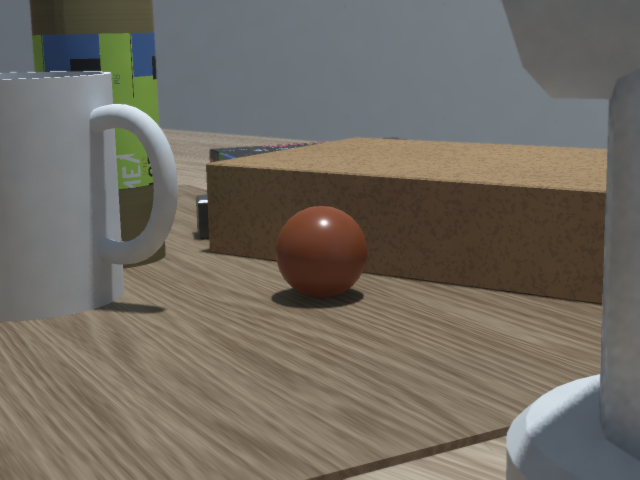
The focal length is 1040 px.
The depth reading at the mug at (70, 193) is 16.9 inches.
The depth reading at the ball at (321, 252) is 17.0 inches.
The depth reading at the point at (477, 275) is 18.3 inches.
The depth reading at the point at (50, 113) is 16.5 inches.
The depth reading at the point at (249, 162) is 21.3 inches.
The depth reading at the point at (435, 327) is 16.0 inches.
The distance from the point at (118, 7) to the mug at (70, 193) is 4.5 inches.
